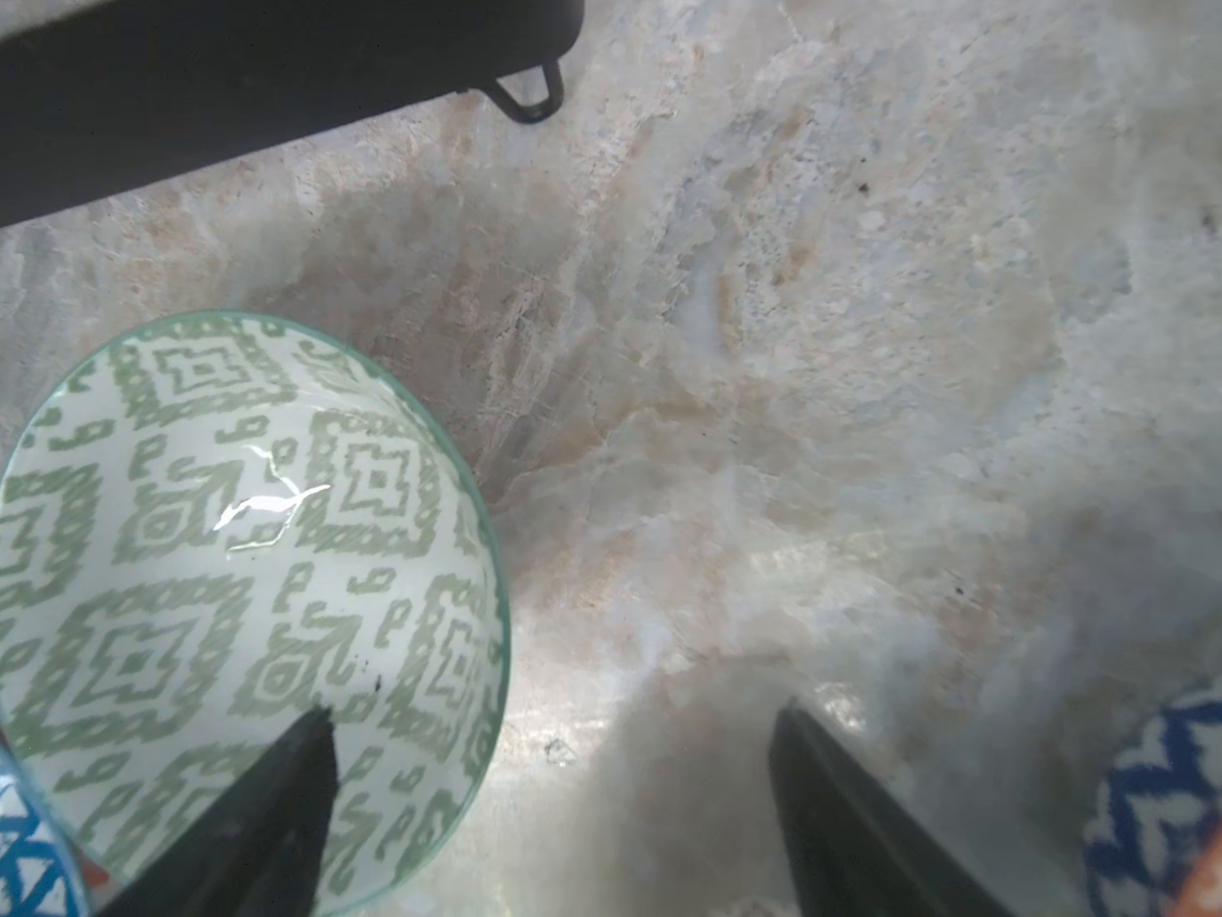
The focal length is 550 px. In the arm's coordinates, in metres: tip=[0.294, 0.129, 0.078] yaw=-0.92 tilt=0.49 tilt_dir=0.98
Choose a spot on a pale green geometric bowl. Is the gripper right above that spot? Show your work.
Pale green geometric bowl: at (241, 556)
Going straight down, the gripper lands at: (585, 611)
Error right in the picture ≈ -0.101 m
Error up in the picture ≈ 0.014 m
Picture right, in the arm's axes = (cos(yaw), sin(yaw)) = (cos(-0.92), sin(-0.92)) = (0.606, -0.796)
Picture up, in the arm's axes = (-sin(yaw), cos(yaw)) = (0.796, 0.606)
Move = error right * picture right + error up * picture up = -0.101 * (0.606, -0.796) + 0.014 * (0.796, 0.606) = (-0.050, 0.089) m
Goal = tip + move = (0.294, 0.129) + (-0.050, 0.089) = (0.244, 0.218) m
Distance to move = sqrt((-0.050)^2 + 0.089^2) = 0.102 m
Lined up (within 0.02 m)? 0.102 >= 0.02, so no
